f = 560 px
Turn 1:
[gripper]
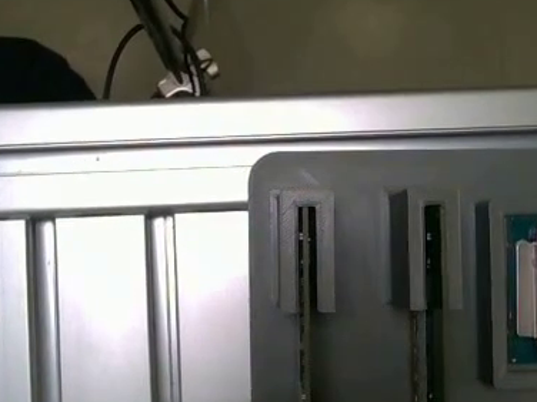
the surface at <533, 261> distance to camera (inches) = 6.6
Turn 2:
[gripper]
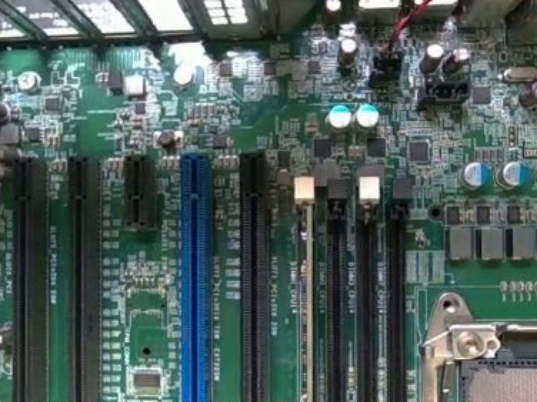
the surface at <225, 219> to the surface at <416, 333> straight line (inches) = 3.1
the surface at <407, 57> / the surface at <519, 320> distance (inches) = 3.9
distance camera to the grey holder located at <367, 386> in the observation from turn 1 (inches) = 6.9
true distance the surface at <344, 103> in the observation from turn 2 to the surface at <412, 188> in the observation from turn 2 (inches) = 1.6
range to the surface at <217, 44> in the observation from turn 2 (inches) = 8.2
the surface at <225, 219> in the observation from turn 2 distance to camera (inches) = 7.9
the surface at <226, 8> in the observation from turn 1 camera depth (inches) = 42.1
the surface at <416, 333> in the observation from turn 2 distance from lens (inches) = 7.6
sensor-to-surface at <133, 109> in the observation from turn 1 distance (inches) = 7.5
